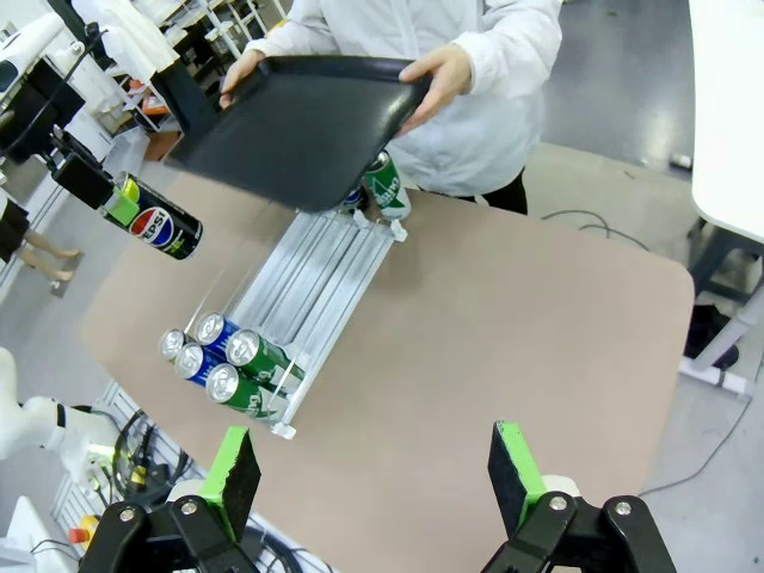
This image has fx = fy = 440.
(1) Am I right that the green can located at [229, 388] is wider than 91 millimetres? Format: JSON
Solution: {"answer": false}
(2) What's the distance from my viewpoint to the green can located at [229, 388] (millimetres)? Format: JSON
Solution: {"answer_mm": 516}
